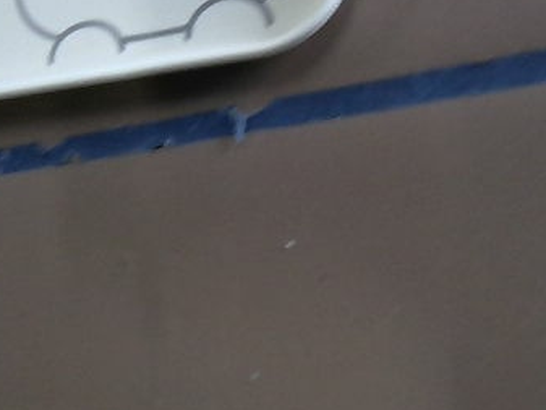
Checking: how far is the spot at (102, 65) from my camera right now? Answer in a sentence.
The spot at (102, 65) is at a depth of 27.1 centimeters.
what is distance of the spot at (397, 308) to the camera
Answer in a sentence.
The camera is separated from the spot at (397, 308) by 24.7 centimeters.
What depth does the camera see the spot at (362, 153) at? Answer in a sentence.
Looking through the camera, the spot at (362, 153) is about 25.0 centimeters away.
How far is the spot at (467, 59) from me, looking through this camera? Answer in a sentence.
The distance between the lens and the spot at (467, 59) is 24.2 centimeters.
Does the gap between the lens and the spot at (389, 76) exceed 14 centimeters?
yes
What is the distance between the camera and the spot at (389, 271)? Answer in a sentence.
In this image, the depth of the spot at (389, 271) is roughly 24.7 centimeters.
What distance is there between the spot at (195, 132) and the spot at (102, 65)? Answer in a sentence.
From the spot at (195, 132) to the spot at (102, 65) it is 4.3 centimeters.
